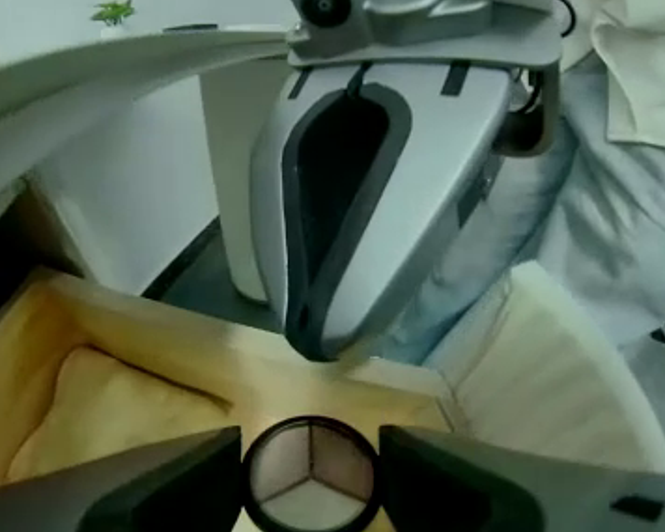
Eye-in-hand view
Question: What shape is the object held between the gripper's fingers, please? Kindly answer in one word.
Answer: Round

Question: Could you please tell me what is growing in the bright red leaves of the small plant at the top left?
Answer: The small plant's leaves are green, not red, and nothing can be seen growing in them.

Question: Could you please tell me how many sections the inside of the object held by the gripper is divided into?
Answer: Three sections

Question: Tell me if pixel x=273, y=460 is nearer to the camera than 10 cm. Write 1 for yes and 0 for no.
Answer: 1

Question: What depth would a depth sensor at the camera report for the round black-rimmed makeup compact at x=311, y=504 (centimetres)?
Answer: 5.5

Question: how far away is pixel x=297, y=180 from the camera in this shot
Use centimetres.
Answer: 10.8

